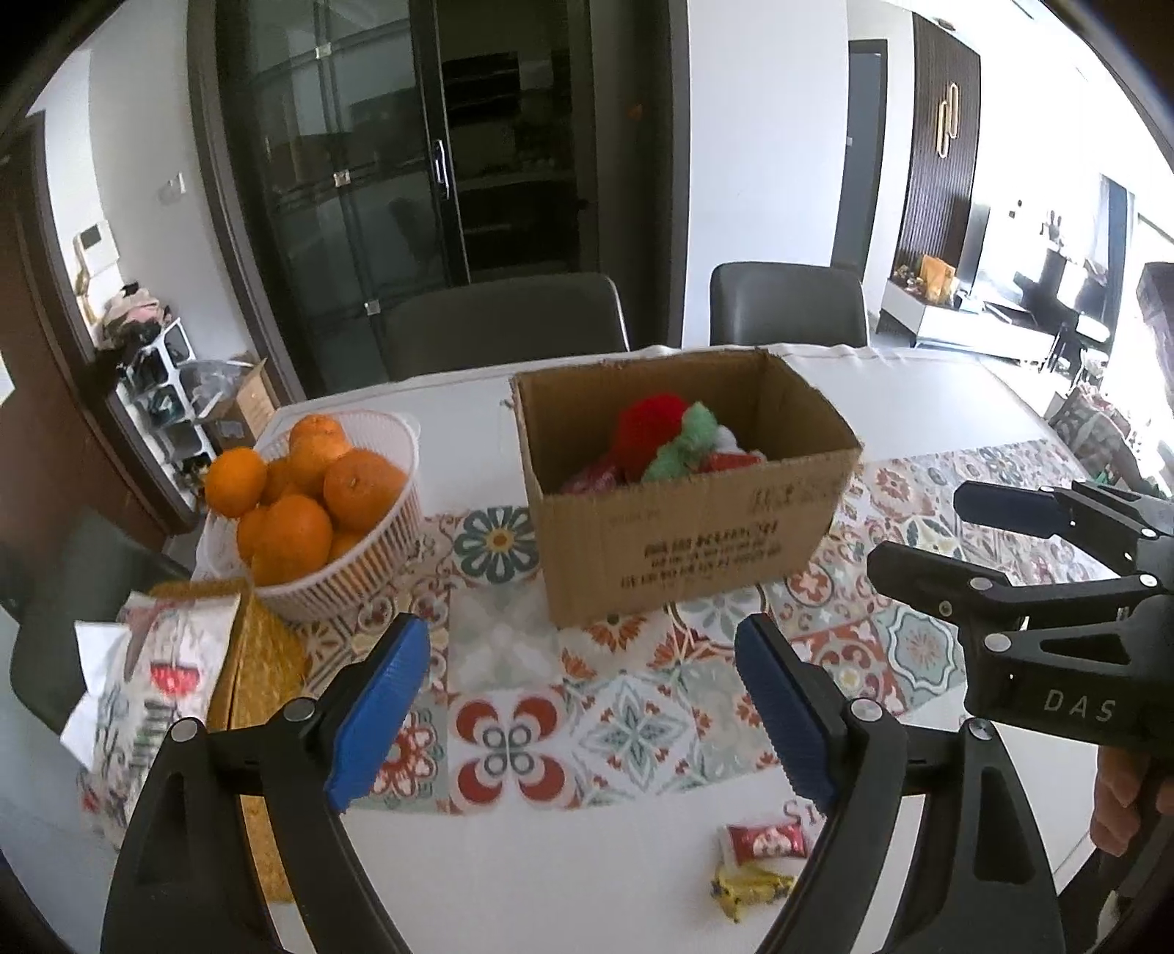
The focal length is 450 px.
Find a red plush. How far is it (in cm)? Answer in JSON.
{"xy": [650, 430], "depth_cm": 33.5}
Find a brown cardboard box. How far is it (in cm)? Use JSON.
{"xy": [683, 529], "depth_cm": 28.9}
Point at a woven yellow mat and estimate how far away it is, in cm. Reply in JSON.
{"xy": [250, 661], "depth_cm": 25.7}
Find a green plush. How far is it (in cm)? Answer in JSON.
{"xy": [683, 448], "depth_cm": 31.9}
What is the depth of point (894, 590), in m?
0.118
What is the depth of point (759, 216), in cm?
121.5
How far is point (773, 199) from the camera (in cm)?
116.9
